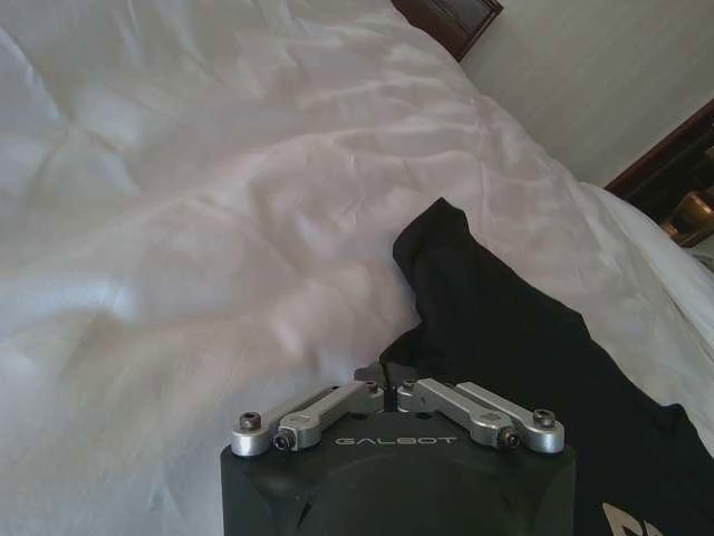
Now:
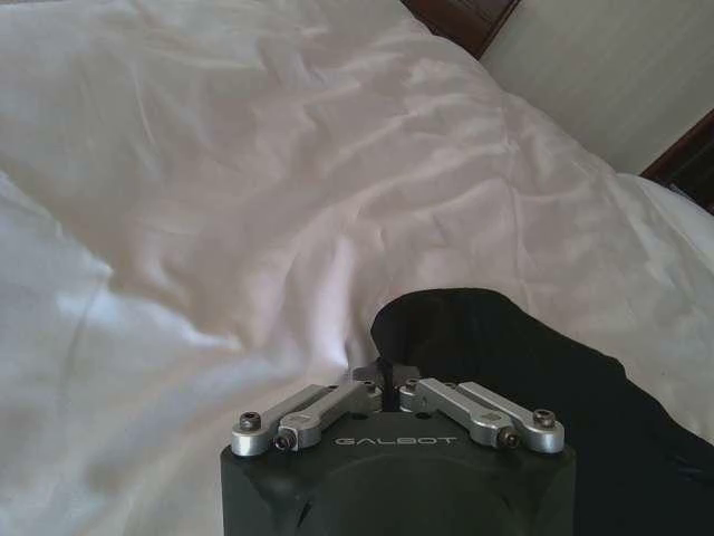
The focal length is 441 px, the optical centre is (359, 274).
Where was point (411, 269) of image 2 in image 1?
[380, 197]
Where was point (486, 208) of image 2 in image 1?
[455, 170]
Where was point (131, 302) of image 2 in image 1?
[104, 156]
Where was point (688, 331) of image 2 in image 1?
[632, 310]
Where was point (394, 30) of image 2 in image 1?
[377, 14]
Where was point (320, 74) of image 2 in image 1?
[304, 25]
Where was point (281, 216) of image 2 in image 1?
[258, 128]
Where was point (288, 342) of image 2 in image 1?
[259, 222]
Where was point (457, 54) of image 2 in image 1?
[436, 47]
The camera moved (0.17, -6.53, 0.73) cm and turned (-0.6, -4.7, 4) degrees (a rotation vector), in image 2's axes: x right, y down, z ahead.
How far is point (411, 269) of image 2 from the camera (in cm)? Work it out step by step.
Match in image 1: (380, 197)
Lens distortion: small
Without the rotation = (380, 197) rotated by (0.6, 4.7, -4) degrees = (411, 189)
Parallax in y = 189 - 269 = -80 px
Pixels from centre = 189 - 274 = -85 px
Depth = (focal length * move down - pixels from centre * move ahead) / parallax = (441 * (-6.53) - (-85) * 0.73) / (-80) = (-2879.73 - (-62.05)) / (-80) = -2817.68 / (-80) = 35.2 cm
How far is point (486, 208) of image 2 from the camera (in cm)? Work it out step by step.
Match in image 1: (455, 170)
Lens distortion: small
Without the rotation = (455, 170) rotated by (0.6, 4.7, -4) degrees = (486, 155)
Parallax in y = 155 - 208 = -53 px
Pixels from centre = 155 - 274 = -119 px
Depth = (focal length * move down - pixels from centre * move ahead) / parallax = (441 * (-6.53) - (-119) * 0.73) / (-53) = (-2879.73 - (-86.87)) / (-53) = -2792.86 / (-53) = 52.7 cm
